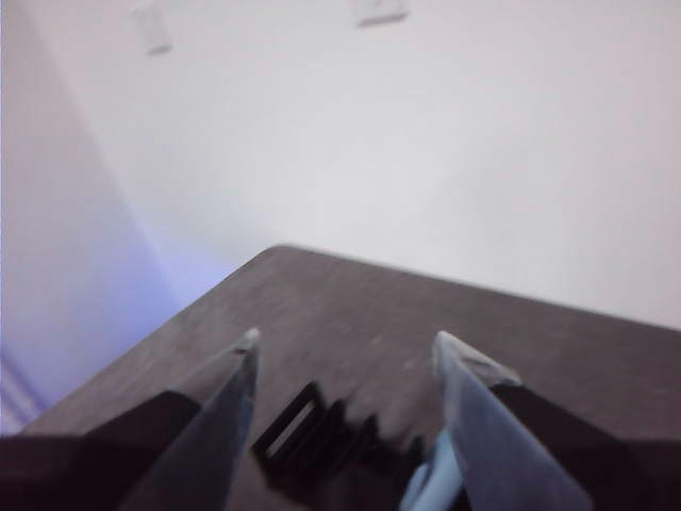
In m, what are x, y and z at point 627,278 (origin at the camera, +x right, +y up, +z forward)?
(0.410, -0.036, 0.710)

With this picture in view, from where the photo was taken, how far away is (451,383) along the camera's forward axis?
115 mm

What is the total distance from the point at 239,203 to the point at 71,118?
54.7 cm

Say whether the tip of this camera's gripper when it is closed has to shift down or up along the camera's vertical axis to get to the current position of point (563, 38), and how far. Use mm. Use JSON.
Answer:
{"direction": "up", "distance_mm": 288}

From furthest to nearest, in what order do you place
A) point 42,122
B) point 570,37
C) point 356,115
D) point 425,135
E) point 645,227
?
point 42,122 → point 356,115 → point 425,135 → point 645,227 → point 570,37

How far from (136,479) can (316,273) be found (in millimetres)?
950

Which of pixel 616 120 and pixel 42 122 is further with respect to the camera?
pixel 42 122

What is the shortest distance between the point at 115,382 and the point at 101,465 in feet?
2.92

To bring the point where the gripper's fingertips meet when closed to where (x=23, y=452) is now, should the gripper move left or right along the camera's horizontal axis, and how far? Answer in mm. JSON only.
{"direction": "left", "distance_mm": 37}

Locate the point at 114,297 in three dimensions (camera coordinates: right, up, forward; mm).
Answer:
(-722, -133, 1484)

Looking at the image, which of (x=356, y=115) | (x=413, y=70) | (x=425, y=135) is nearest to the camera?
(x=413, y=70)

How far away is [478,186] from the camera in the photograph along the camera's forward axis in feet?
2.52

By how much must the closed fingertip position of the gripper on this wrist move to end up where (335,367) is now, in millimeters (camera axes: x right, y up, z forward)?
(-21, -157, 637)

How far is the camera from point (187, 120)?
3.572 ft

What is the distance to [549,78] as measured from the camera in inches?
24.37

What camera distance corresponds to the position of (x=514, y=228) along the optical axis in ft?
2.53

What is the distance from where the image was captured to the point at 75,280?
4.529 feet

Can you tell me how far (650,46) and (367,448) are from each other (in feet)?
1.90

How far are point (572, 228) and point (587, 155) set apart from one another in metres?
0.12

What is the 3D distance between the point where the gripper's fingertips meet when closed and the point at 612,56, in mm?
591

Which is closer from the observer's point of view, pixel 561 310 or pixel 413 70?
pixel 413 70

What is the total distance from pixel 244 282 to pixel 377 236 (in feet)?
1.02

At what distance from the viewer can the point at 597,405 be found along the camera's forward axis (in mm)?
624

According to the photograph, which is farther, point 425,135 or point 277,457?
point 425,135

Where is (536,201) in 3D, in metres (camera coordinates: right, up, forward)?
(0.283, 0.079, 0.724)

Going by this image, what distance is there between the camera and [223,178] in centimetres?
113.5

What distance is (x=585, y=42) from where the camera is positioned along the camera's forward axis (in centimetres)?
57.4
